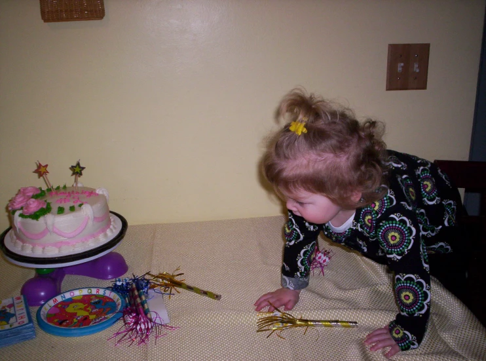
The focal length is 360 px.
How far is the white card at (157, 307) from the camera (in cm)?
75.8
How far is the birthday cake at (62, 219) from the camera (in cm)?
80.6
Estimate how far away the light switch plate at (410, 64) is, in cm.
105.4
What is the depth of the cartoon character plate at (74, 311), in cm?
75.4
